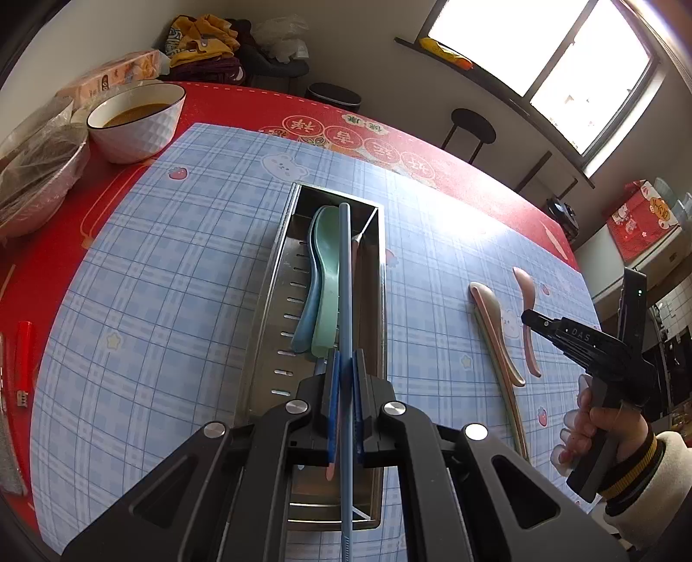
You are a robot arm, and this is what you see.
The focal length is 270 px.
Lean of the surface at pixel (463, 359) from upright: 90°
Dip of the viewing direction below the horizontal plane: 53°
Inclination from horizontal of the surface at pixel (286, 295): 0°
